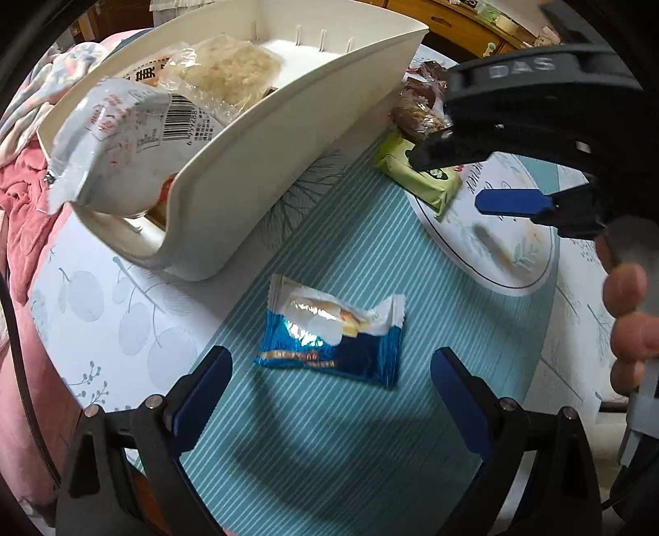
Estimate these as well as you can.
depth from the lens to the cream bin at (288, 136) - 10.9 cm
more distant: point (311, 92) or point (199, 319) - point (199, 319)
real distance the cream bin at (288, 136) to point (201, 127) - 4.5 cm
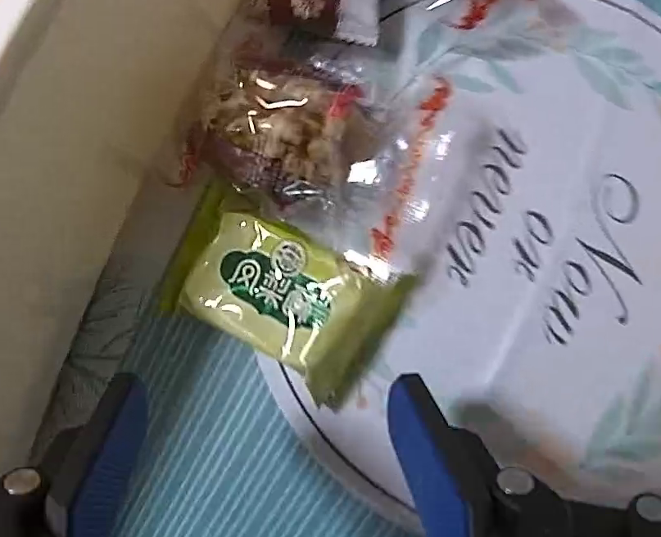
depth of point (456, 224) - 16.1 cm
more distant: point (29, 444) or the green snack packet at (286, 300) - point (29, 444)
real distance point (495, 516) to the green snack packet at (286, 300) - 9.6 cm
